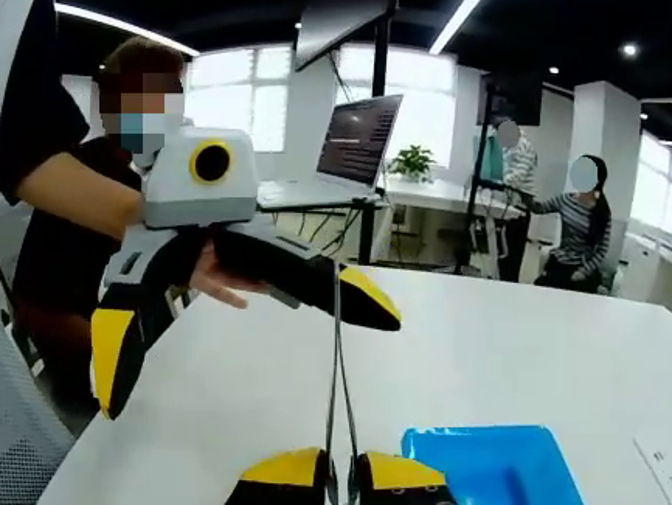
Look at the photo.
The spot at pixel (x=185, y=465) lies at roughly 19.7 centimetres from the camera.
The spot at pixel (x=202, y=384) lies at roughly 29.2 centimetres from the camera.
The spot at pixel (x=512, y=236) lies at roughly 203.1 centimetres from the camera.
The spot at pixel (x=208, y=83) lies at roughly 411.9 centimetres from the camera.
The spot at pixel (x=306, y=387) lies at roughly 30.4 centimetres from the camera.
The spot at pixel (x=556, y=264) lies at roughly 165.3 centimetres from the camera.
